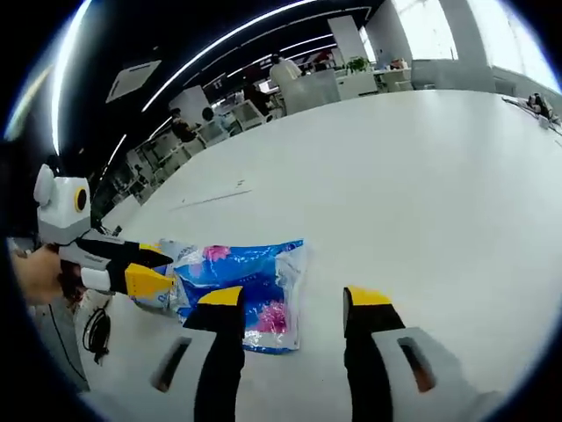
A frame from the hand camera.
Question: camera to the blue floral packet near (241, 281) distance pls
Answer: Its depth is about 14.7 cm.

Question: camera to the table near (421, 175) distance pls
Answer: Its depth is about 19.2 cm.

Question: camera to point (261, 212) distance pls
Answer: Its depth is about 26.1 cm.

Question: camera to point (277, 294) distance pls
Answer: Its depth is about 14.1 cm.

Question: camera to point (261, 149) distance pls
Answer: Its depth is about 50.8 cm.

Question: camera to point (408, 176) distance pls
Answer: Its depth is about 20.2 cm.

